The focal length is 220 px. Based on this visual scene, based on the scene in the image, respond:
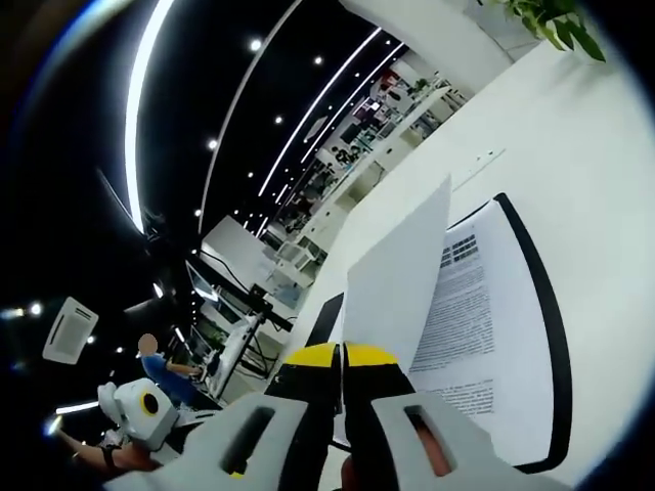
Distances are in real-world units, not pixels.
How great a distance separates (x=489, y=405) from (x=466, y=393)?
1.05 inches

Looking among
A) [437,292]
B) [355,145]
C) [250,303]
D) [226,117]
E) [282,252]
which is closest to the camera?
[437,292]

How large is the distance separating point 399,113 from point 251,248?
4.239 meters

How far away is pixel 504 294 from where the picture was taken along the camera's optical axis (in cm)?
15.0

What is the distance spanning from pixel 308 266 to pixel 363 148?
3472 millimetres

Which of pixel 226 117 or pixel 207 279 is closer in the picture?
pixel 207 279

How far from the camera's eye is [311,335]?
50.0 cm

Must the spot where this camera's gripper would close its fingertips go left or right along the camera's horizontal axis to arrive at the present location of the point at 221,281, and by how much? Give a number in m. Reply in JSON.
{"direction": "left", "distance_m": 0.382}

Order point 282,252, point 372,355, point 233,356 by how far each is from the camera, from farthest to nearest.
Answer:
point 282,252 → point 233,356 → point 372,355

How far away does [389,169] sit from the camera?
7.217 feet

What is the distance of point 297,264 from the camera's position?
3.505m

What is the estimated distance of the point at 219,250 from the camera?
13.746 ft

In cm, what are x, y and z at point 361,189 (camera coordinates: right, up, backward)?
(43.3, 102.0, -351.8)

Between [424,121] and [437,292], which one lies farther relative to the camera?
[424,121]

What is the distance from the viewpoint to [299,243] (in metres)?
3.427

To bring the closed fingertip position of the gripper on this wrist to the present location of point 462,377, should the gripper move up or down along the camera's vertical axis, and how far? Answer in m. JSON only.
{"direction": "down", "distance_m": 0.044}

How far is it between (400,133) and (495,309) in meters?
2.289

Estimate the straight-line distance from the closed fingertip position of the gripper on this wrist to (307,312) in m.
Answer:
0.542

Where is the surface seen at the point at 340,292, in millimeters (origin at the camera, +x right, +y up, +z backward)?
(11, -104, -536)

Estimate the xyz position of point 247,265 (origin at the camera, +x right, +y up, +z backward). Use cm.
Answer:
(-185.5, -31.3, -425.0)

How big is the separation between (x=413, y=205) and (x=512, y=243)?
0.336m

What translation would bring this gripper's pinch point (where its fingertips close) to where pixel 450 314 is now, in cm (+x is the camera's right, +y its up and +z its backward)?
(11.5, -0.5, -7.0)

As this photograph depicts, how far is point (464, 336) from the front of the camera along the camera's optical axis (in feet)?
0.535

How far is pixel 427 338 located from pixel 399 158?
2236mm

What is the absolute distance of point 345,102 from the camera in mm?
5173

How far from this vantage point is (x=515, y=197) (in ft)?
0.672

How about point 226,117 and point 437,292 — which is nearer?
point 437,292
